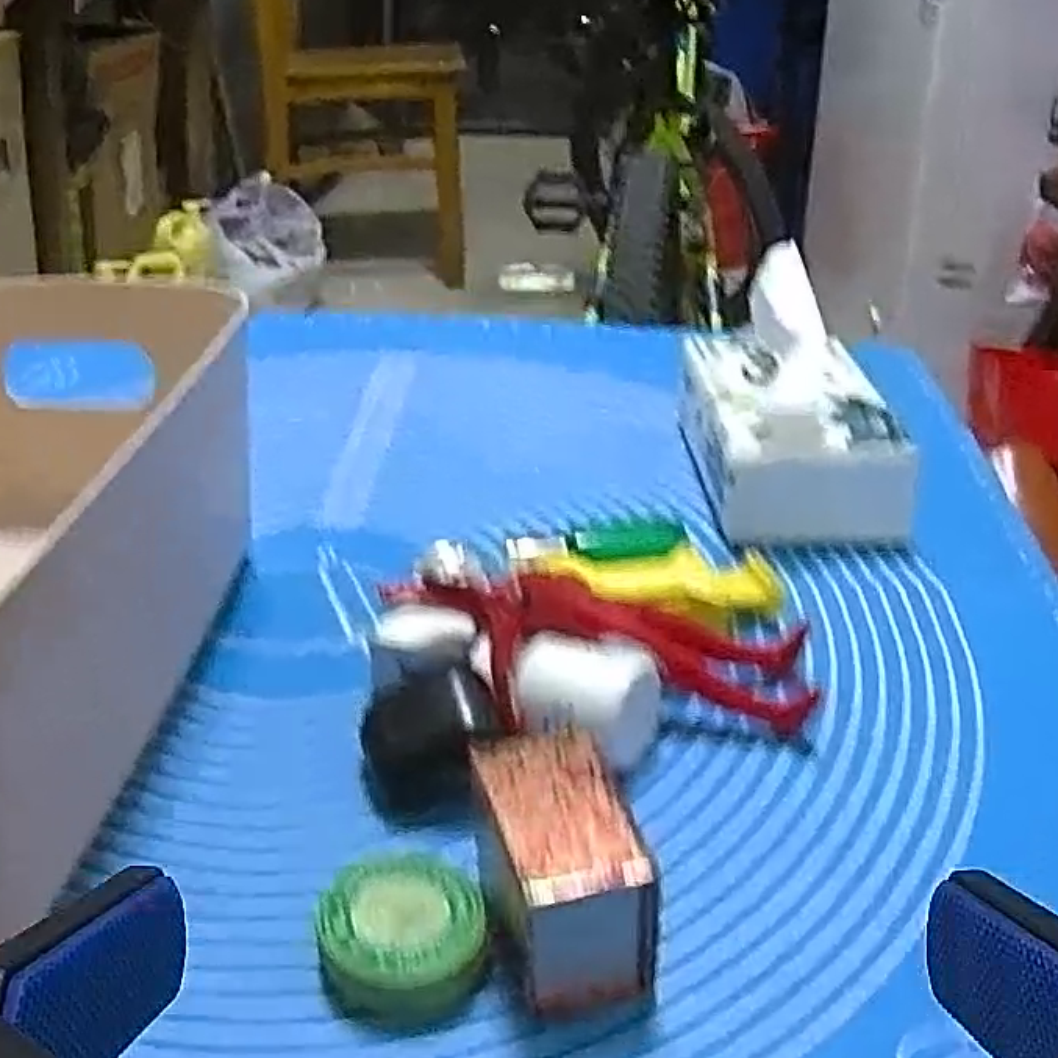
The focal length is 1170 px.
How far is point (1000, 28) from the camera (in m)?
1.368
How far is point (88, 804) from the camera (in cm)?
34.1
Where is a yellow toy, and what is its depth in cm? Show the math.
Pixel: (679, 582)
Endpoints: (510, 556), (784, 600)
Apparent size = √((784 − 510)² + (600 − 556)²) = 278 px
Actual size ≈ 11.5 cm
Distance from the camera = focal length × actual size ÷ apparent size = 1170 × 11.5 ÷ 278 = 48.4 cm
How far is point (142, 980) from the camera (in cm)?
11.8
